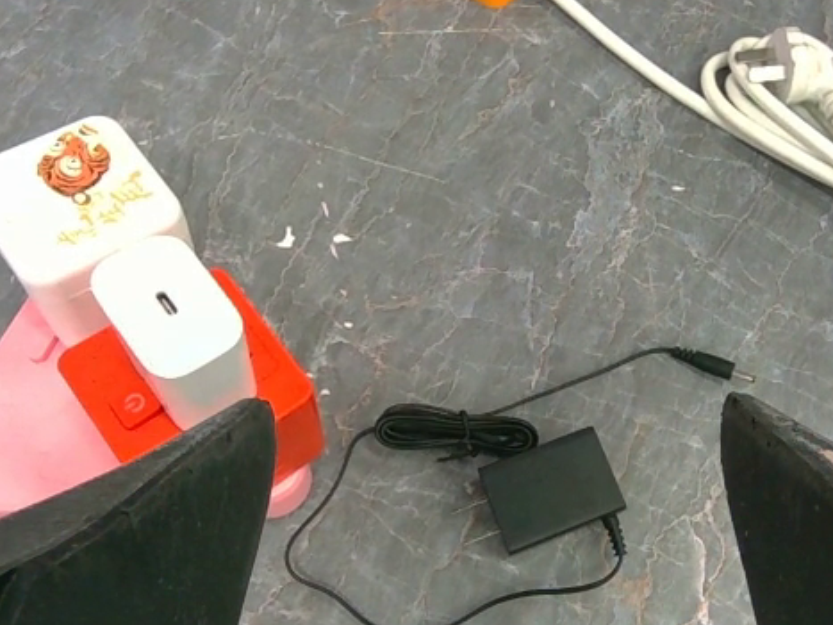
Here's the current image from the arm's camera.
- Which direction on screen, down or up, brings the white cube at (75, 209) to the black power adapter?
- Down.
- The white cube at (75, 209) to the right of fingertips? Answer yes or no.
- No.
- With the white USB-C charger as the reference, is the black power adapter down or up on screen?
- Down.
- Can you tell me which way the gripper should slide sideways to avoid the black power adapter?
- Left.
